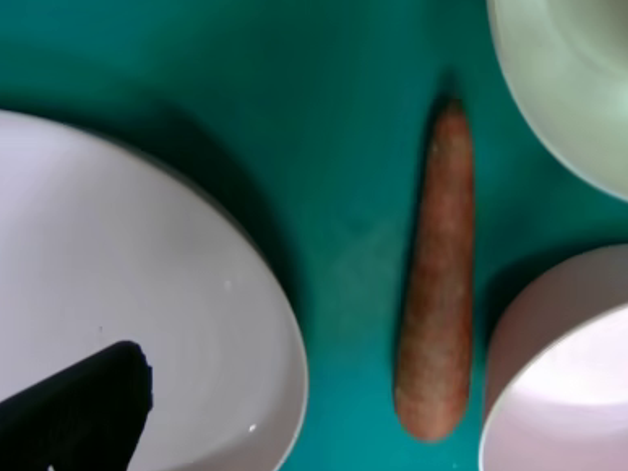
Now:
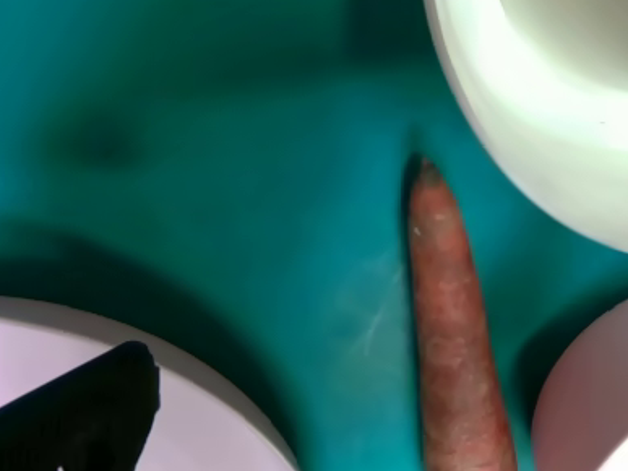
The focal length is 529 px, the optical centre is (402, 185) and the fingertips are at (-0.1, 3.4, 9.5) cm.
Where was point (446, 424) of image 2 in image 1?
[423, 313]
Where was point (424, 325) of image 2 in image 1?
[422, 231]
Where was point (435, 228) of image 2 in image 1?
[450, 150]
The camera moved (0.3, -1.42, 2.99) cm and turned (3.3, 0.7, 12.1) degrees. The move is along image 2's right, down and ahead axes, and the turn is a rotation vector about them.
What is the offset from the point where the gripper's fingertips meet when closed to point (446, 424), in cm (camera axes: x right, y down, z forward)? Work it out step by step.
In image 1: (423, 313)
Lens distortion: small
With the camera's turn undone = (423, 313) rotated by (-3.3, -0.7, -12.1) degrees = (447, 339)
Shift in y = 339 − 424 = -85 px
Pixels from centre = 339 − 185 = 154 px
Depth = (focal length × move down − pixels from centre × move ahead) ÷ shift = (529 × (-1.42) − 154 × 2.99) ÷ (-85) = (-751.18 − 460.46) ÷ (-85) = -1211.64 ÷ (-85) = 14.3 cm
Right of the camera = (x − centre x) × depth ÷ focal length = (446 − 402) × 14.3 ÷ 529 = 1.2 cm
Down from the camera = (y − centre y) × depth ÷ focal length = (424 − 185) × 14.3 ÷ 529 = 6.5 cm
Offset = (right, down, depth) − fingertips = (1.2, 6.5, 14.3) − (-0.1, 3.4, 9.5) = (1.3, 3.1, 4.8) cm
If I closed now, would that point be between the fingertips? no
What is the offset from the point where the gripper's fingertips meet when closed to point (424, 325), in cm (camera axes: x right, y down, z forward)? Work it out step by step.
In image 1: (422, 231)
Lens distortion: small
With the camera's turn undone = (422, 231) rotated by (-3.3, -0.7, -12.1) degrees = (428, 257)
Shift in y = 257 − 325 = -68 px
Pixels from centre = 257 − 185 = 72 px
Depth = (focal length × move down − pixels from centre × move ahead) ÷ shift = (529 × (-1.42) − 72 × 2.99) ÷ (-68) = (-751.18 − 215.28) ÷ (-68) = -966.46 ÷ (-68) = 14.2 cm
Right of the camera = (x − centre x) × depth ÷ focal length = (424 − 402) × 14.2 ÷ 529 = 0.6 cm
Down from the camera = (y − centre y) × depth ÷ focal length = (325 − 185) × 14.2 ÷ 529 = 3.8 cm
Offset = (right, down, depth) − fingertips = (0.6, 3.8, 14.2) − (-0.1, 3.4, 9.5) = (0.7, 0.4, 4.7) cm
If I closed now, would that point be between the fingertips? no
